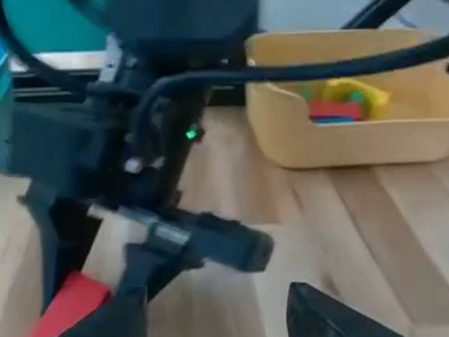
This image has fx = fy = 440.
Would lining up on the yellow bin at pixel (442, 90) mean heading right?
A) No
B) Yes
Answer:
B
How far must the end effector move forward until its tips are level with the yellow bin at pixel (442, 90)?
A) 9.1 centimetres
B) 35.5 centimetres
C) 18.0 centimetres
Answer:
B
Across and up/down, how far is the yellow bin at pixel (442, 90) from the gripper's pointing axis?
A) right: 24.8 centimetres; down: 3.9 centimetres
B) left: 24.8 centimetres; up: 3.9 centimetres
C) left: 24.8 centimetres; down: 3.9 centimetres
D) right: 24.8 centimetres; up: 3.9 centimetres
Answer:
D
